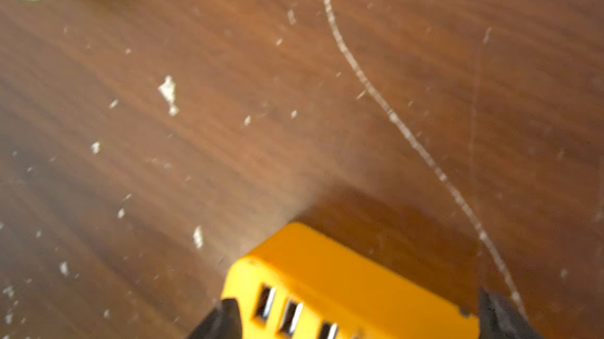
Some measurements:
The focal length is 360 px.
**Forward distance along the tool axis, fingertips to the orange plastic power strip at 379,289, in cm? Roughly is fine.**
2 centimetres

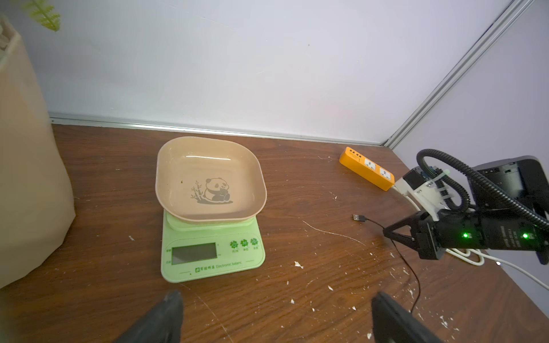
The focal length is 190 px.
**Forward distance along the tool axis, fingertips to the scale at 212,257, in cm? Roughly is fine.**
12 centimetres

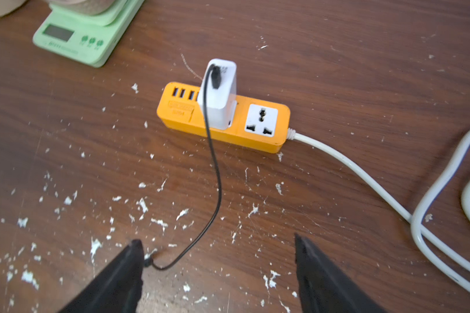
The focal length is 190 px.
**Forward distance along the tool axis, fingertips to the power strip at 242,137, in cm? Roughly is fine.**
14 centimetres

